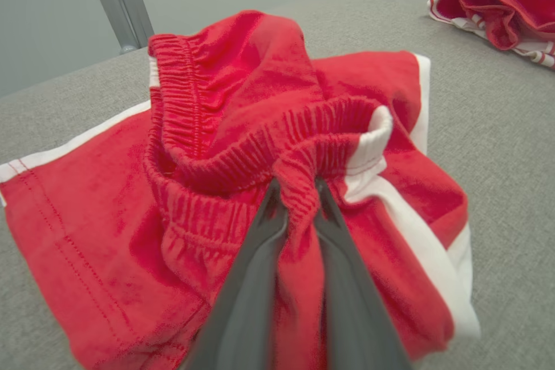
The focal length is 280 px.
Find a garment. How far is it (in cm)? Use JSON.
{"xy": [132, 208], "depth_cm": 13.4}
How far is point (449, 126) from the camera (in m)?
0.196
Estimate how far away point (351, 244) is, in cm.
7.1
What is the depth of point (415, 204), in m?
0.112
